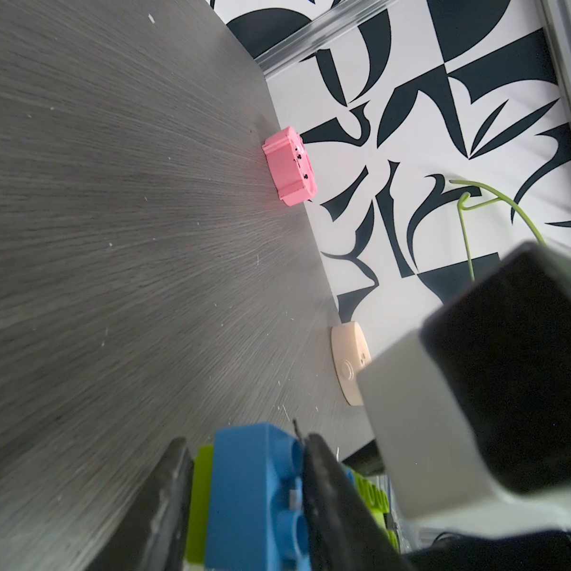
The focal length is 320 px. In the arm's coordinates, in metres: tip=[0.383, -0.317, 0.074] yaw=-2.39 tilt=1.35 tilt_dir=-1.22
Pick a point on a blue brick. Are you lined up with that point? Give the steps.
Blue brick: pixel (249, 514)
Where the gripper would land if lowered vertically: (101, 471)
Offset right in the picture ≈ -0.014 m, after correcting for the viewing angle (in raw pixels, the point is right of the landing spot)
Offset up in the picture ≈ -0.015 m
Picture right, in the arm's axes = (cos(yaw), sin(yaw)) = (cos(-2.39), sin(-2.39)) = (-0.731, -0.683)
Picture up, in the arm's axes = (-sin(yaw), cos(yaw)) = (0.683, -0.731)
Move = offset right · picture right + offset up · picture up = -0.014 · (-0.731, -0.683) + (-0.015) · (0.683, -0.731) = (0.000, 0.021) m
Goal = tip + move = (0.383, -0.317) + (0.000, 0.021) = (0.383, -0.296) m
Distance to move = √(0.000² + 0.021²) = 0.021 m
Lined up (within 0.02 m)? 0.021 ≥ 0.02, so no
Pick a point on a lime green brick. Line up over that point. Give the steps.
Lime green brick: pixel (199, 504)
Where the gripper would land if lowered vertically: (101, 471)
Offset right in the picture ≈ -0.012 m, after correcting for the viewing angle (in raw pixels, the point is right of the landing spot)
Offset up in the picture ≈ -0.011 m
Picture right, in the arm's axes = (cos(yaw), sin(yaw)) = (cos(-2.39), sin(-2.39)) = (-0.731, -0.683)
Picture up, in the arm's axes = (-sin(yaw), cos(yaw)) = (0.683, -0.731)
Move = offset right · picture right + offset up · picture up = -0.012 · (-0.731, -0.683) + (-0.011) · (0.683, -0.731) = (0.001, 0.016) m
Goal = tip + move = (0.383, -0.317) + (0.001, 0.016) = (0.384, -0.301) m
Distance to move = √(0.001² + 0.016²) = 0.016 m
Already lined up (within 0.02 m)? 0.016 < 0.02, so yes
